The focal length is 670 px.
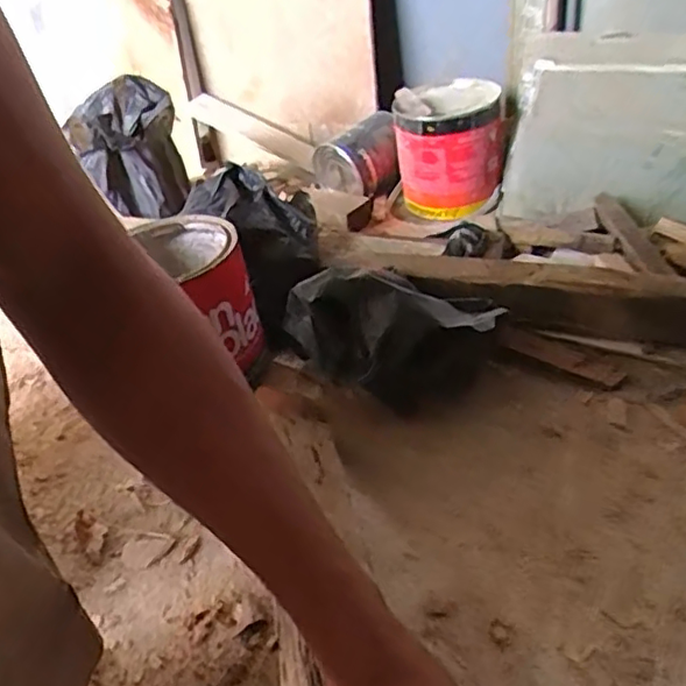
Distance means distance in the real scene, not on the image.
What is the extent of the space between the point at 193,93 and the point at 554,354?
88.9cm

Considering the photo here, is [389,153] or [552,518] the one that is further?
[389,153]

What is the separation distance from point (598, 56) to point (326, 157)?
0.410 m

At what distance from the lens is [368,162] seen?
1.011 meters

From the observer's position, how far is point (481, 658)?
462 millimetres

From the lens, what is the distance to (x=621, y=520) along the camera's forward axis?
0.541m

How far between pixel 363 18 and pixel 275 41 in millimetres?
204

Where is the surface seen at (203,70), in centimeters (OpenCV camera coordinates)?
(-25.9, -50.5, 123.4)

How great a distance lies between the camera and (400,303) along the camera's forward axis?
60.5 centimetres

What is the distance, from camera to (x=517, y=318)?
743 mm

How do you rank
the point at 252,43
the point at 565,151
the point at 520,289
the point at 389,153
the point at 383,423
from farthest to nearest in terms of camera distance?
the point at 252,43 > the point at 389,153 > the point at 565,151 > the point at 520,289 > the point at 383,423

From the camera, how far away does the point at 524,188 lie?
96.7 cm

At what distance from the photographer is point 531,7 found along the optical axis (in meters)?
0.951

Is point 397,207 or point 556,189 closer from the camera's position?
point 556,189

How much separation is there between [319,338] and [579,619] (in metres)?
0.307

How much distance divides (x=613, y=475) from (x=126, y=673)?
1.377 feet

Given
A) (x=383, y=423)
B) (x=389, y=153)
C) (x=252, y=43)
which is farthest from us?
(x=252, y=43)

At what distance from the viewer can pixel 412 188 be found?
1.001m

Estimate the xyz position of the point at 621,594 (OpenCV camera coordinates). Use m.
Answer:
(0.201, 0.182, 0.484)

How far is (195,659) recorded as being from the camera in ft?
1.574

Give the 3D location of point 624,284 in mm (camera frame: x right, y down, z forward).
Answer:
(280, -58, 664)

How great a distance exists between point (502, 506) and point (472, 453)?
62mm

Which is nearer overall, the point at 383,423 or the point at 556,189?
the point at 383,423
